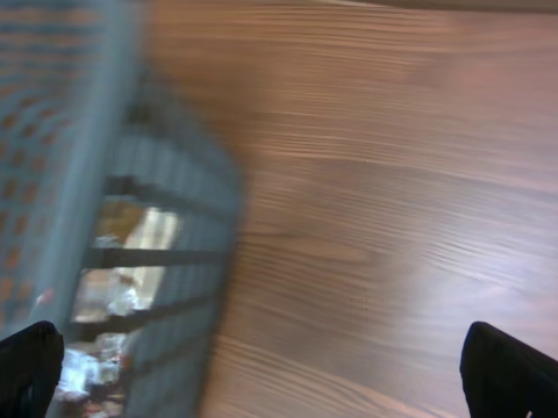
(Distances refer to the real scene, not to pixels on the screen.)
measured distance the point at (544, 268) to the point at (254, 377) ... 286 millimeters
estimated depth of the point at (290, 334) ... 382 millimeters
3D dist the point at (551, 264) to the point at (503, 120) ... 135 millimeters
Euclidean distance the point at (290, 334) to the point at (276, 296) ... 40 millimeters
